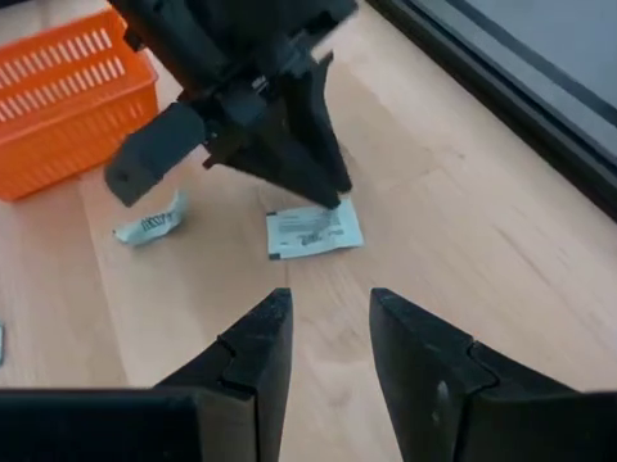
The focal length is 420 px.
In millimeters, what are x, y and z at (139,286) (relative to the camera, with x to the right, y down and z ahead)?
(-105, 35, 253)

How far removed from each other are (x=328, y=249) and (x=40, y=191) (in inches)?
8.57

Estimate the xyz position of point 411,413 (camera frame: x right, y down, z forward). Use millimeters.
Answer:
(20, 35, 80)

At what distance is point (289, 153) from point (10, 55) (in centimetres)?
25.1

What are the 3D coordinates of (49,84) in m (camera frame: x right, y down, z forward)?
(-0.213, -0.121, 0.331)

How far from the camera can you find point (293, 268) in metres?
0.26

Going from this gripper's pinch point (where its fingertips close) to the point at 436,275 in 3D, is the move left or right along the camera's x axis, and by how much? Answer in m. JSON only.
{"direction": "right", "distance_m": 0.069}

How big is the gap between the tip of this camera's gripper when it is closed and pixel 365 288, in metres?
0.14

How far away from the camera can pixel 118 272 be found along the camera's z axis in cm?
25.9

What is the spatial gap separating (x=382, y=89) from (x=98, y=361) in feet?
0.93

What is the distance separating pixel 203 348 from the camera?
23.1cm

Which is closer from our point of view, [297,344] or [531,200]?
[297,344]

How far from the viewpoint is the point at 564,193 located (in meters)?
0.28

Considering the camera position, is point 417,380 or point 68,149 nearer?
point 417,380

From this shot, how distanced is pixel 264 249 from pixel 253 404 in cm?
21.0

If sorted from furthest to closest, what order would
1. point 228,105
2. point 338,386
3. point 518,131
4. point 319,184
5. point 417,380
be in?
point 518,131 → point 319,184 → point 338,386 → point 228,105 → point 417,380

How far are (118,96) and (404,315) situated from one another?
253 mm

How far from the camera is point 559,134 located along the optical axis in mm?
284

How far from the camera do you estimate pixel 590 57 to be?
147.7 centimetres

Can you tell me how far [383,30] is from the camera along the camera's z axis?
1.257 ft

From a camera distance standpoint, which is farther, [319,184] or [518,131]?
[518,131]

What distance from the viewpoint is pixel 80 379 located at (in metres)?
0.22

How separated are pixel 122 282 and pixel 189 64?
0.14m

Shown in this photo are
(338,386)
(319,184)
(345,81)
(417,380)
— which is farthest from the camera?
(345,81)

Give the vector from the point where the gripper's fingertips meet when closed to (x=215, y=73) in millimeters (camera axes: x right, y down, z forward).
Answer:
(-50, -94, 87)

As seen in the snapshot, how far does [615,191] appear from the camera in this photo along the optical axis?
10.19 inches

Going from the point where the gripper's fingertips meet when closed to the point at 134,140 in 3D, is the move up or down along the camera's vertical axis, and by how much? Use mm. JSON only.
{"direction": "up", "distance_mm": 56}
